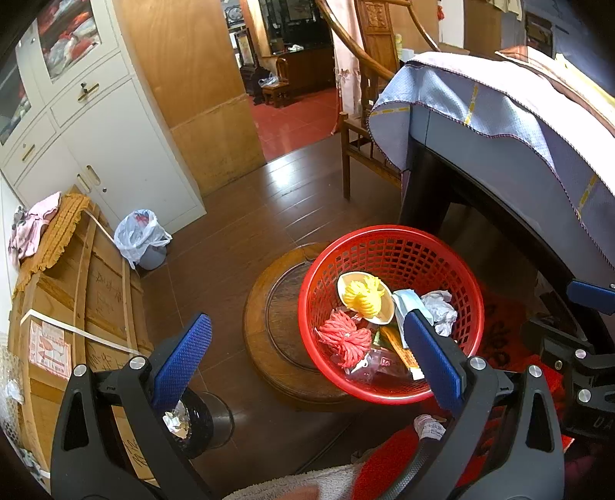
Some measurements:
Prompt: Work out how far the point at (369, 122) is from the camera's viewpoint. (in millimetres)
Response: Approximately 261mm.

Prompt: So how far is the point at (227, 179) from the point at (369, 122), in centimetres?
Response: Roughly 144.4cm in a straight line.

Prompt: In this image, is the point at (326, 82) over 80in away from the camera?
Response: yes

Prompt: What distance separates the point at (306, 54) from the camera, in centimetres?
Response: Roughly 239.9cm.

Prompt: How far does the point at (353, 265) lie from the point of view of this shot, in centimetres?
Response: The camera is 31.7cm from the point at (353, 265).

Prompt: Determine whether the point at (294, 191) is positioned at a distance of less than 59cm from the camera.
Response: no

